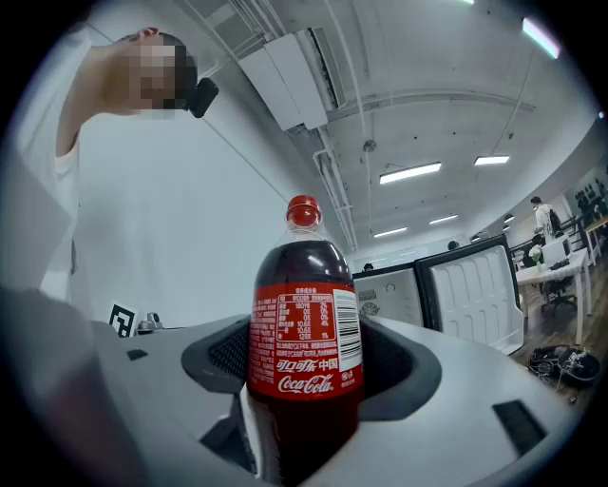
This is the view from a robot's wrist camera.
Depth reading at point <425, 176>? (in m) Leave out the unit. 2.838
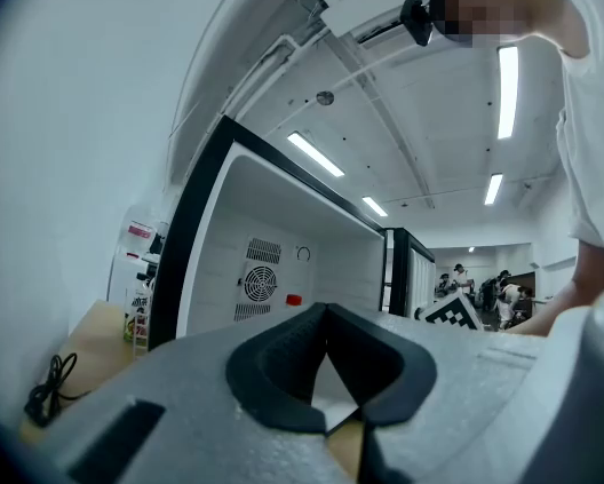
Depth reading at point <264, 120>? (in m) Leave out the unit. 2.752
